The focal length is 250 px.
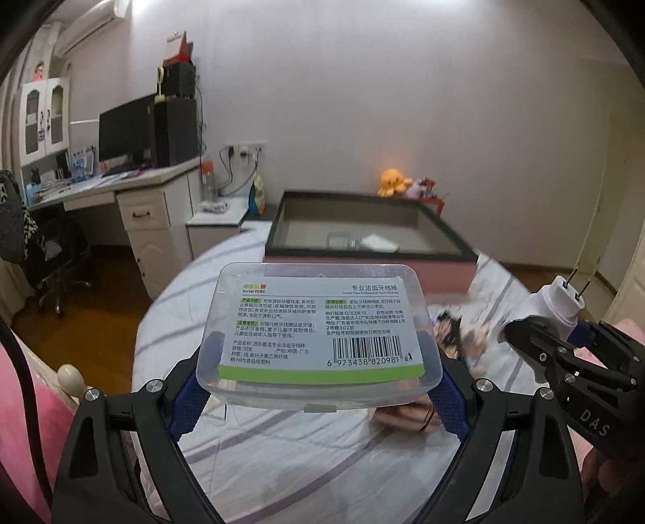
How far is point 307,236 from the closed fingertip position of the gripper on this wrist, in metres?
0.287

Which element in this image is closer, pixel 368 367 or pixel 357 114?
pixel 368 367

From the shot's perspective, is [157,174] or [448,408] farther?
[157,174]

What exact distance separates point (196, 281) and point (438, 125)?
4.983 ft

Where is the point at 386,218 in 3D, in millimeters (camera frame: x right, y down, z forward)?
(138, -94, 471)

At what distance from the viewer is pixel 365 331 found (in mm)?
81

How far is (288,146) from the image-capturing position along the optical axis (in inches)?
49.98

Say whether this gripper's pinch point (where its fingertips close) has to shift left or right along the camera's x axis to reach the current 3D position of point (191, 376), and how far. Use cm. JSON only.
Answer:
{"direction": "left", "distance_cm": 4.5}

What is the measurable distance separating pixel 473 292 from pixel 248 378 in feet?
1.081

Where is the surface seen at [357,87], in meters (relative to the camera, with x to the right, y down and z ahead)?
(0.222, -0.972, 1.091)

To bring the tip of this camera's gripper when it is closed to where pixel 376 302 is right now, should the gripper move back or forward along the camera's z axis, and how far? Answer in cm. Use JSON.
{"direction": "back", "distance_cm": 4.2}

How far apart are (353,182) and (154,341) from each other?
1.364 meters

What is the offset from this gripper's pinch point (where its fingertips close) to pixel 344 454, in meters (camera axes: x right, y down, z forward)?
(0.019, 0.093, 0.002)

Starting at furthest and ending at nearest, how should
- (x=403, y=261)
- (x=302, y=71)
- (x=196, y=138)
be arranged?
(x=196, y=138) > (x=302, y=71) > (x=403, y=261)

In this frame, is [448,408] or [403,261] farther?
[403,261]

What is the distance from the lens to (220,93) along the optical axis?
1.079 m

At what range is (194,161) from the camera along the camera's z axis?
113.1cm

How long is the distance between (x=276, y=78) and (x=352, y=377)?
1.458 meters

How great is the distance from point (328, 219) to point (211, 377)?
1.379 ft

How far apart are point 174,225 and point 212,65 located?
3.146 feet

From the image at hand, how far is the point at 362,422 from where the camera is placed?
15.4 centimetres

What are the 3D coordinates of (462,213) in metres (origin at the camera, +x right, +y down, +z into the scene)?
(1.003, -0.364, 1.482)

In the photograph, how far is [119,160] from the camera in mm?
1150

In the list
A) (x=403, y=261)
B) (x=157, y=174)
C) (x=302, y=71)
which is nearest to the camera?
(x=403, y=261)

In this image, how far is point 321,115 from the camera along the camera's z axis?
1.179 meters

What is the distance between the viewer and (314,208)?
0.462 m

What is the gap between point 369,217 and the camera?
0.470 metres
